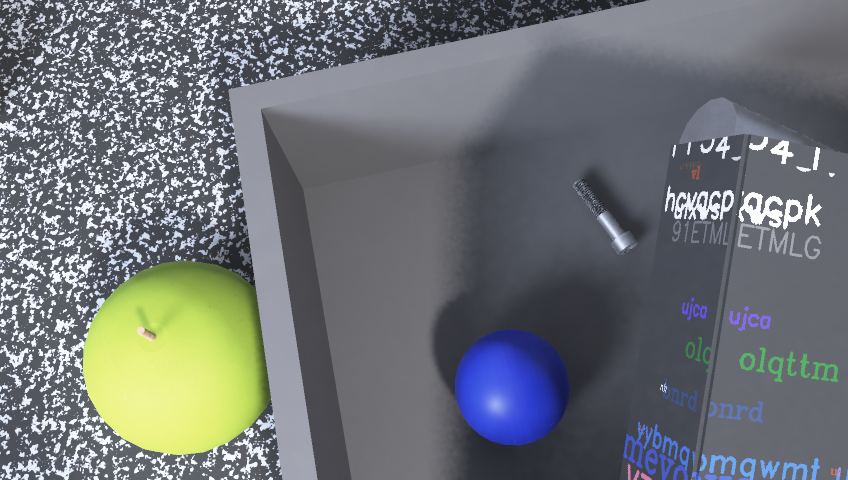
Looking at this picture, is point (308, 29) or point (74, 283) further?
point (308, 29)

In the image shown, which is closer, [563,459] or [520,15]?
[563,459]

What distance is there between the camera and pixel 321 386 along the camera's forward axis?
279 millimetres

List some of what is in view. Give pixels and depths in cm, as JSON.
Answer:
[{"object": "bolt", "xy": [606, 219], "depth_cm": 32.3}]

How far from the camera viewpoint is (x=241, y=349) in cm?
27.0

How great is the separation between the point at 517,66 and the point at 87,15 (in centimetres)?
22.3

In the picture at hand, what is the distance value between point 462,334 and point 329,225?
73 millimetres

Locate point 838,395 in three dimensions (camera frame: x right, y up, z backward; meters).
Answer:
(0.091, -0.034, -0.175)

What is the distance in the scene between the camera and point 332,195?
1.122ft

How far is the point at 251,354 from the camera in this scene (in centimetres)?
27.3

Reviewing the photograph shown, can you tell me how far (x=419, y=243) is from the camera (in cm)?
33.3

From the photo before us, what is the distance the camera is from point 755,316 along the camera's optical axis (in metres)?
0.170

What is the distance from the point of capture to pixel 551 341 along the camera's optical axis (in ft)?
1.036

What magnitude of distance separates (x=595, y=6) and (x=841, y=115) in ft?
0.380

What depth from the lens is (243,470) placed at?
310 millimetres

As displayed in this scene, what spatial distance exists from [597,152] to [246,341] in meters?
0.167

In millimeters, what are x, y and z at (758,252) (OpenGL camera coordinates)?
(71, -3, -170)

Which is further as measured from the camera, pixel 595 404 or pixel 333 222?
pixel 333 222
